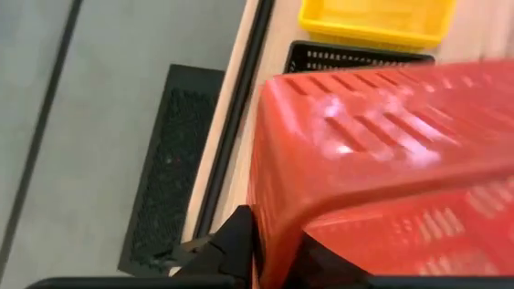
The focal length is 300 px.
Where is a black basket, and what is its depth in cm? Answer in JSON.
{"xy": [311, 57], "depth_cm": 37.1}
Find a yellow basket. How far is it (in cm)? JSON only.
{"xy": [419, 26], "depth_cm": 36.3}
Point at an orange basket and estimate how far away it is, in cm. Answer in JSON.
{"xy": [382, 164], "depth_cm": 6.3}
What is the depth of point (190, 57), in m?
1.514
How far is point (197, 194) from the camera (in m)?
0.472
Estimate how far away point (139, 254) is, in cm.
80.8
